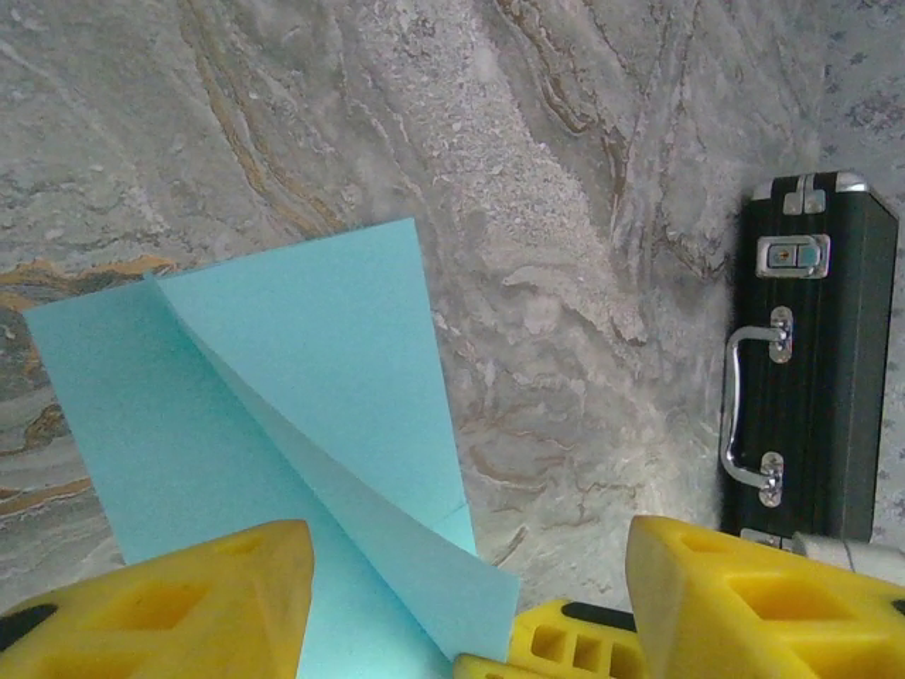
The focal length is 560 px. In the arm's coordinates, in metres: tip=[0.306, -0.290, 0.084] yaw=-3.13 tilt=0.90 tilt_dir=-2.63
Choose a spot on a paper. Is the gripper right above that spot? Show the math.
Paper: pixel (270, 410)
Going straight down, the gripper lands at: (267, 469)
Error right in the picture ≈ 0.000 m
Error up in the picture ≈ 0.015 m
Picture right, in the arm's axes = (cos(yaw), sin(yaw)) = (cos(-3.13), sin(-3.13)) = (-1.000, -0.012)
Picture up, in the arm's axes = (-sin(yaw), cos(yaw)) = (0.012, -1.000)
Move = error right × picture right + error up × picture up = 0.000 × (-1.000, -0.012) + 0.015 × (0.012, -1.000) = (0.000, -0.015) m
Goal = tip + move = (0.306, -0.290) + (0.000, -0.015) = (0.306, -0.305) m
Length of the move = √(0.000² + (-0.015)²) = 0.015 m
Lined up (within 0.02 m)? 0.015 < 0.02, so yes
